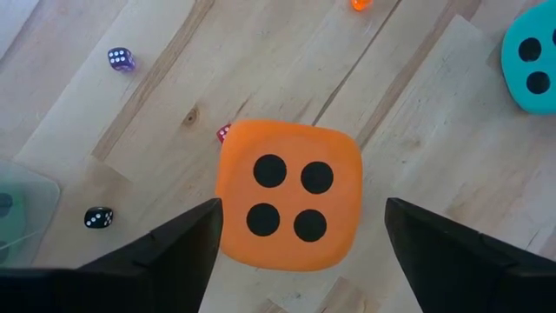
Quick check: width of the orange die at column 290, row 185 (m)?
0.076 m

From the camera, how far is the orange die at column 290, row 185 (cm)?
14.6 cm

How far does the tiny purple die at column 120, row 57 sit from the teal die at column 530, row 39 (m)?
0.302 m

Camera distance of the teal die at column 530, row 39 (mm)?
206 mm

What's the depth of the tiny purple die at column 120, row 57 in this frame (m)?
0.204 m

